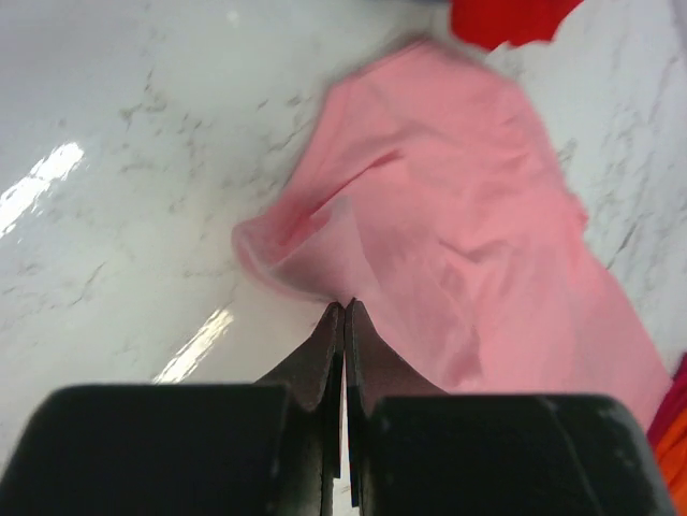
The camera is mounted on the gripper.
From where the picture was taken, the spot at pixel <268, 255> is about 27 cm away.
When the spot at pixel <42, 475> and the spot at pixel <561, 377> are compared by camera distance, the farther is the spot at pixel <561, 377>.
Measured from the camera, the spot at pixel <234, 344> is 27 cm away.
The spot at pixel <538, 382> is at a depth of 44 cm.
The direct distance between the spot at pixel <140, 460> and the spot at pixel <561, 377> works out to 51 cm.
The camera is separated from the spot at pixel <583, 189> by 43 cm.
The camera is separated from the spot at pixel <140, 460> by 3 cm.
